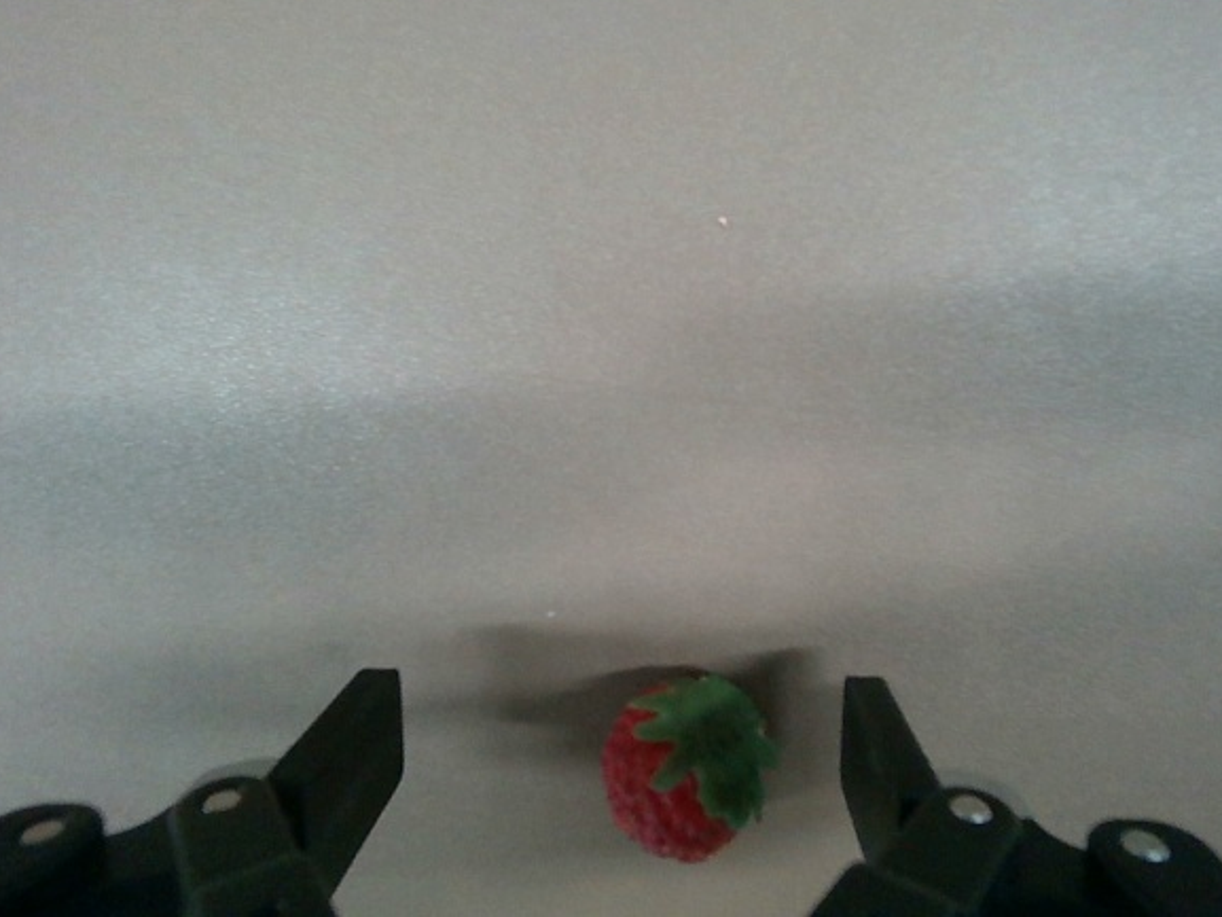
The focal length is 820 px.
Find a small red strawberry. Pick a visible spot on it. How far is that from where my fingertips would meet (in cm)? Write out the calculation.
Where the fingertips would meet: at (622, 728), depth: about 16.4 cm
Small red strawberry: at (689, 748), depth: about 15.0 cm
Ahead = object depth - fingertip depth = 15.0 - 16.4 = -1.4 cm
Right of the fingertips: about 1.3 cm
Down from the fingertips: about -0.2 cm
Distance = sqrt(ahead^2 + right^2 + down^2) = sqrt((-1.4)^2 + 1.3^2 + (-0.2)^2) = 1.9 cm
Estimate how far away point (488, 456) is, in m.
0.166
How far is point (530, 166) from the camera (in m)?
0.161
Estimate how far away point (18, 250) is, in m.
0.169
